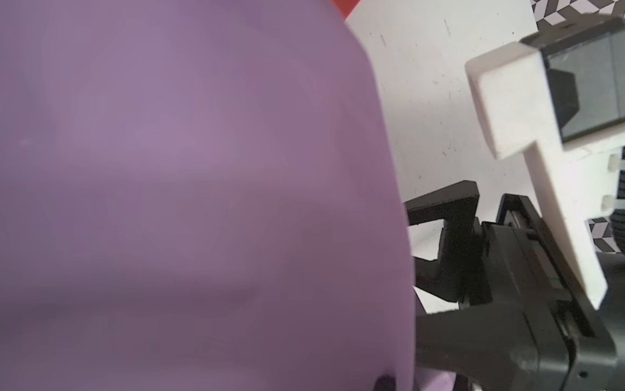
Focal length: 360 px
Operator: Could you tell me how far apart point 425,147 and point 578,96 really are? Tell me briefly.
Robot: The direct distance between point 425,147 and point 578,96 works out to 8.6 inches.
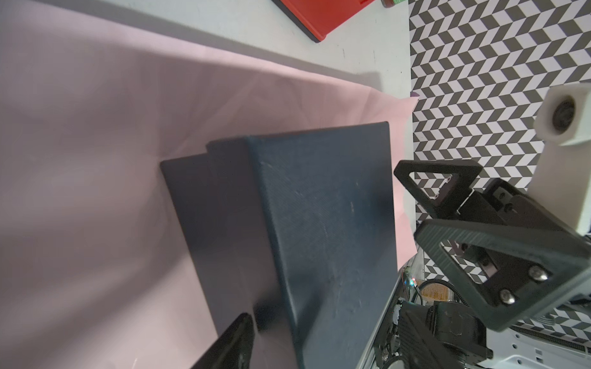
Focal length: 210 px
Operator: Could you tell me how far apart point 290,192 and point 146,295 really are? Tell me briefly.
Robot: The direct distance between point 290,192 and point 146,295 works out to 3.7 inches.
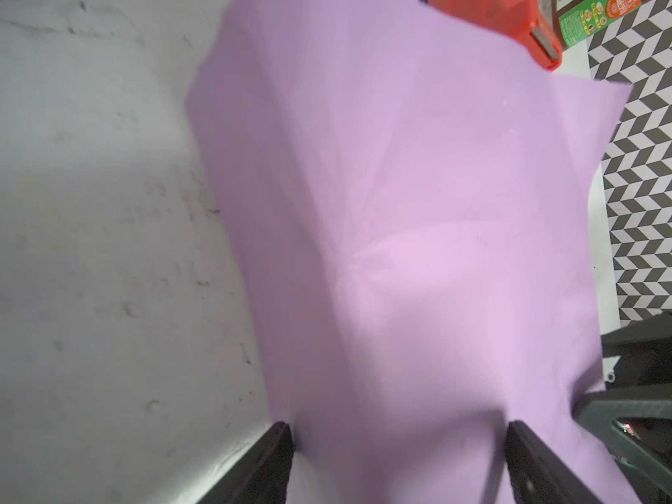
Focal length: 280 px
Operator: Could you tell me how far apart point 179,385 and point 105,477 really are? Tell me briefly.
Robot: The direct distance between point 179,385 and point 105,477 works out to 1.1 inches.
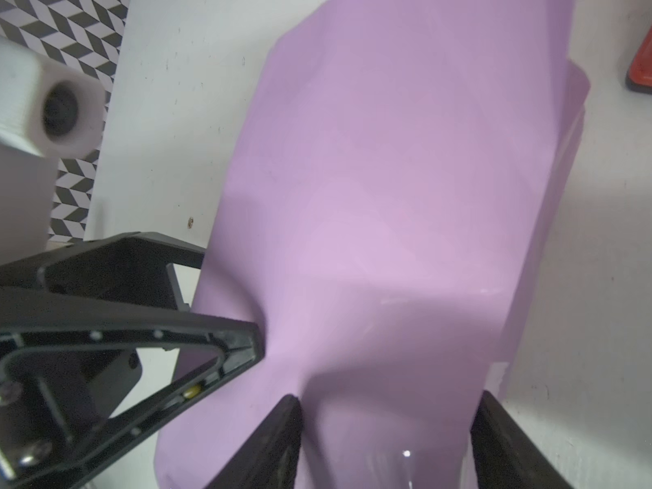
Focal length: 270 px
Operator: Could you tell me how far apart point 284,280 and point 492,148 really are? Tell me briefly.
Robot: The direct distance between point 284,280 and point 492,148 works out to 3.0 inches.
